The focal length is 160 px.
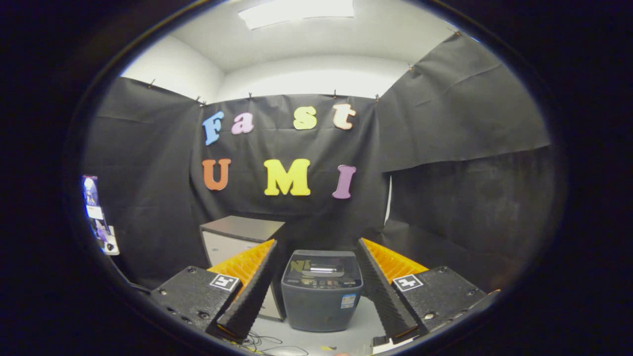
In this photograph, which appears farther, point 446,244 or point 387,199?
point 387,199

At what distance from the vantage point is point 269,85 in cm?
131.4

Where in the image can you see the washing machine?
(322, 291)

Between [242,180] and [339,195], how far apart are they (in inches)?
30.75

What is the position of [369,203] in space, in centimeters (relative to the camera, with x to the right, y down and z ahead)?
(35.3, 20.1, 112.4)

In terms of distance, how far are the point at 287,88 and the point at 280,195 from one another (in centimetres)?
116.0

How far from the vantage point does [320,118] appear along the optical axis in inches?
44.95

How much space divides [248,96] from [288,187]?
1.06 meters

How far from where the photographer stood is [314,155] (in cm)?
114.2

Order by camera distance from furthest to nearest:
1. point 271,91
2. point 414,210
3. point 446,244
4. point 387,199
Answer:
1. point 271,91
2. point 387,199
3. point 414,210
4. point 446,244

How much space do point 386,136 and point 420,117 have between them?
36.5cm

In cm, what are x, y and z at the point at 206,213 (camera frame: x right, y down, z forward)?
(-103.3, 35.0, 113.6)

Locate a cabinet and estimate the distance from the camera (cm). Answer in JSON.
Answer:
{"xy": [237, 237], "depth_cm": 55.4}

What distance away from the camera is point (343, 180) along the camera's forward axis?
45.31 inches

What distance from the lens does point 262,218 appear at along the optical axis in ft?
3.88

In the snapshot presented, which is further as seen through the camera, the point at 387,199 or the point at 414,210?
the point at 387,199

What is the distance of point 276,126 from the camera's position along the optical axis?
1.16 metres

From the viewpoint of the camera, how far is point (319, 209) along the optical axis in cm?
117.2

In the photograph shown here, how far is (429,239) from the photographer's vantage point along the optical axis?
0.61 meters
